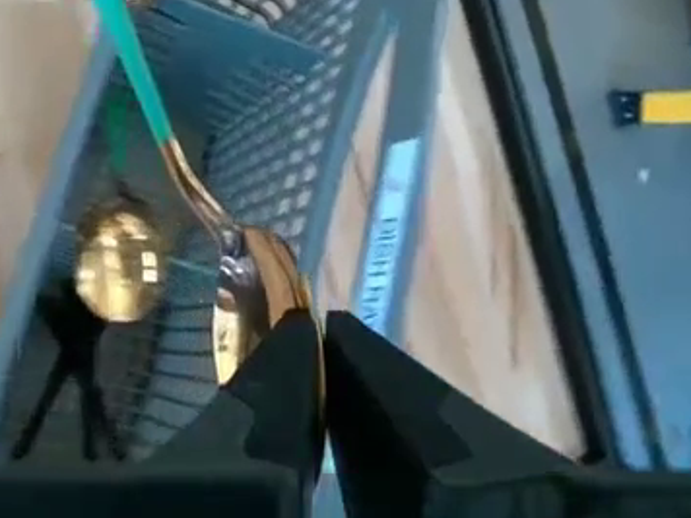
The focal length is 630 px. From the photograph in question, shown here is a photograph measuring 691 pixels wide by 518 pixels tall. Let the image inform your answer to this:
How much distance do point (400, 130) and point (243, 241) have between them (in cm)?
9.6

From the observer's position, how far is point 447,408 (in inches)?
2.86

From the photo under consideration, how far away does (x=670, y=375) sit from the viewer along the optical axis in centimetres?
180.3

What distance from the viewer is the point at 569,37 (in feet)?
5.84

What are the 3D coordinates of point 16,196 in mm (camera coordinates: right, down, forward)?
(-172, -32, 309)

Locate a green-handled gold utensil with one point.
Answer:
(154, 97)

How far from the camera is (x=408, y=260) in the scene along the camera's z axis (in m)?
0.18

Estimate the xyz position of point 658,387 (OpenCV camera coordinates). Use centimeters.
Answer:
(80.5, 33.0, 177.1)

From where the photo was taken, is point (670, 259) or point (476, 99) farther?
point (670, 259)

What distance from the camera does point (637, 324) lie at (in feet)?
5.75

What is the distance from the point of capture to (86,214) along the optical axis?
0.22 meters

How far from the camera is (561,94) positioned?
172.0 centimetres

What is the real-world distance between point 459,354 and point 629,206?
1.52m

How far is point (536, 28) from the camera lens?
67.19 inches

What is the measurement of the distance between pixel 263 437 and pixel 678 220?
2.09 meters

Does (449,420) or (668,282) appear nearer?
(449,420)

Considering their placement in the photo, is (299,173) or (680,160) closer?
(299,173)

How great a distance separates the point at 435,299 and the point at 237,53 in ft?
0.81
